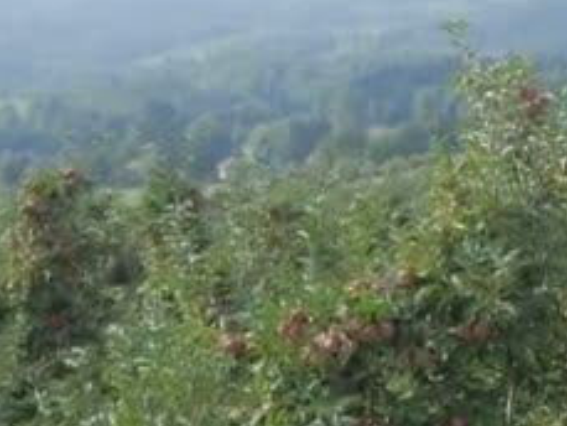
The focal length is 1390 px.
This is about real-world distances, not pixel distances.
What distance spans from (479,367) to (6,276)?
11.2 metres

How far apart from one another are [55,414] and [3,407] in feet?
7.69

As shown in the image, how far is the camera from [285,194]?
50.5 ft

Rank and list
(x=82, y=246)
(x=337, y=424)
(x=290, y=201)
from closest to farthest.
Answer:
(x=337, y=424) → (x=290, y=201) → (x=82, y=246)

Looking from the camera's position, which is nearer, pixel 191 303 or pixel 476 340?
pixel 476 340

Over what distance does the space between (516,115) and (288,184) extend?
265 inches

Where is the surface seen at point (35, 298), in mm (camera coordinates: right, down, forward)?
(-3173, 1109, 18320)

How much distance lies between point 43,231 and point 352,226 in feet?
31.9

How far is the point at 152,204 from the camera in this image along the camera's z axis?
748 inches

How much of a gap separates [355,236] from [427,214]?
0.52 meters

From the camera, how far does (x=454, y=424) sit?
26.5 feet

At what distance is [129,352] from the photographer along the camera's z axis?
810 centimetres

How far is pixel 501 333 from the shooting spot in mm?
8214

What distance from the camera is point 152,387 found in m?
7.63

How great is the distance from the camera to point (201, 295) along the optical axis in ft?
33.5

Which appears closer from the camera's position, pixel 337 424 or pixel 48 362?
pixel 337 424

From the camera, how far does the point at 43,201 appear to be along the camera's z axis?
18.3 m

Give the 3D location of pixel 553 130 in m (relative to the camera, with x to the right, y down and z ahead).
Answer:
(1.86, -0.58, 9.49)

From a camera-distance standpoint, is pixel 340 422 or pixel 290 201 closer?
pixel 340 422

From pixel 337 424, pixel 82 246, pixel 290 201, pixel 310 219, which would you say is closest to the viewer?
pixel 337 424

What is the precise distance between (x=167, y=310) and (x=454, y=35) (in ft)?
8.82

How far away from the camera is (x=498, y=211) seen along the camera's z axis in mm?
8410

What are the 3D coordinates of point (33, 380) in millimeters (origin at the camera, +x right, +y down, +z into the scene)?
(-2672, 1801, 15225)
